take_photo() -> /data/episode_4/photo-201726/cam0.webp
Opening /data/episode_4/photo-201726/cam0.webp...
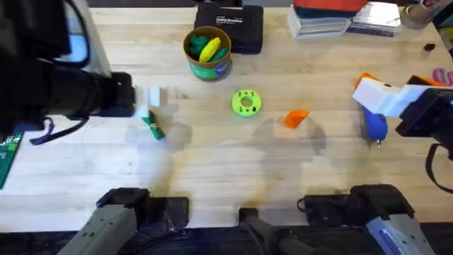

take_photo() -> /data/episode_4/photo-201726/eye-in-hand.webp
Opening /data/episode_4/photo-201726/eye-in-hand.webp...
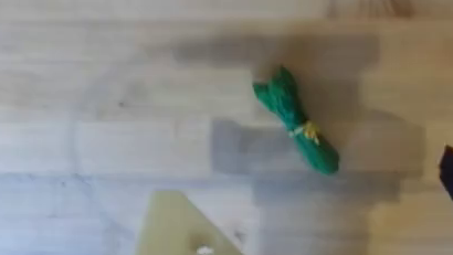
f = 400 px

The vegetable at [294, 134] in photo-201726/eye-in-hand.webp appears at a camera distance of 33.3 cm.
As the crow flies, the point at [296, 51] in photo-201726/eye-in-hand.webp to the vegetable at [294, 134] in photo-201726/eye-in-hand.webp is 7.1 cm.
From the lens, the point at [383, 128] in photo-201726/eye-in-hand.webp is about 34.3 cm away.
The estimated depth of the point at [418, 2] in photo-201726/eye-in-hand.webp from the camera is 33.1 cm.
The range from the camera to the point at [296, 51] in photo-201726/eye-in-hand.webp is 34.3 cm.
